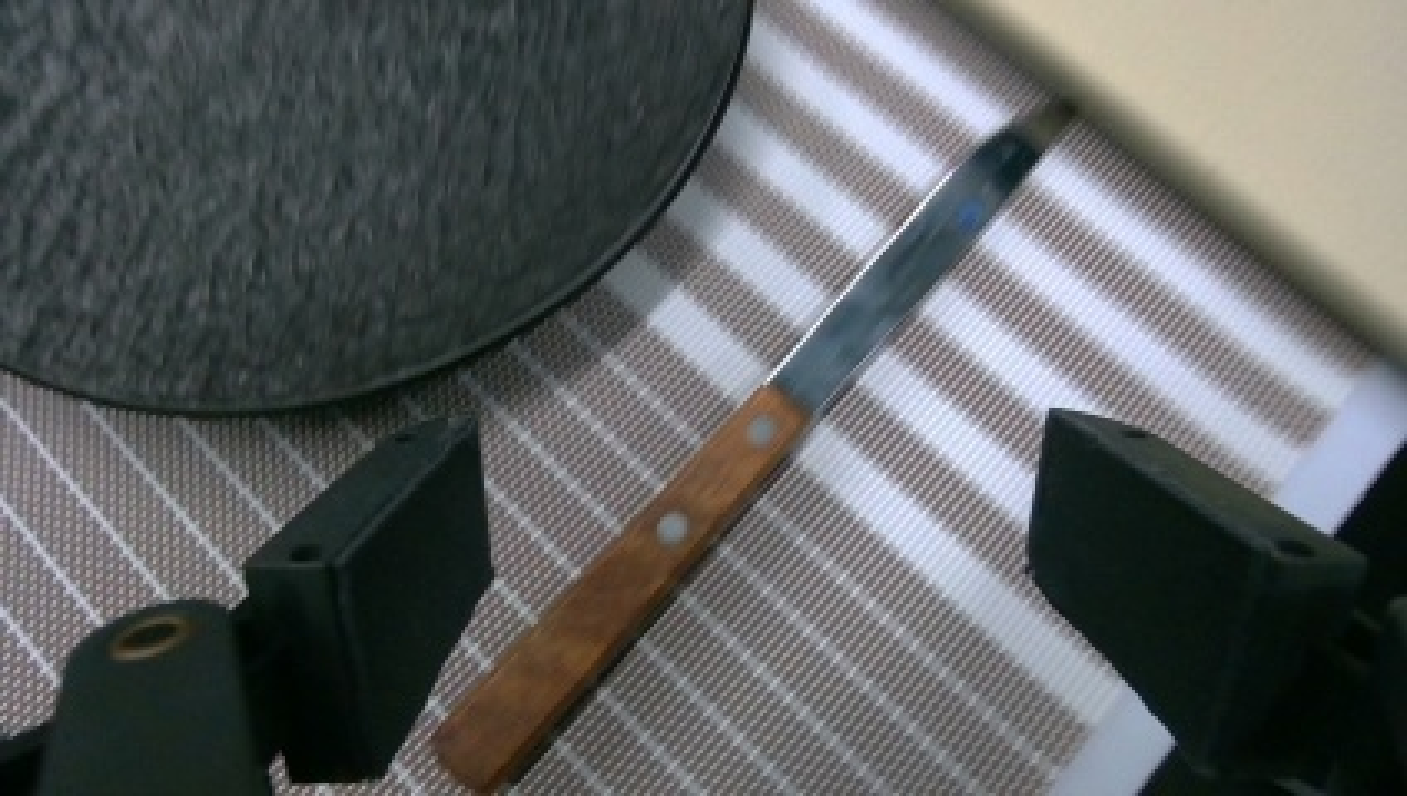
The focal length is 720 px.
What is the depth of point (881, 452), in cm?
16.6
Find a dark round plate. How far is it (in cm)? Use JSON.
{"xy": [320, 184], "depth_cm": 17.1}
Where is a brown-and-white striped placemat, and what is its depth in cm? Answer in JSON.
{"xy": [861, 664], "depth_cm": 15.5}
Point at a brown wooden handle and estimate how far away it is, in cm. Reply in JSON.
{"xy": [506, 718], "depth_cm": 14.3}
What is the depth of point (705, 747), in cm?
15.1
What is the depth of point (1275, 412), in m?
0.167
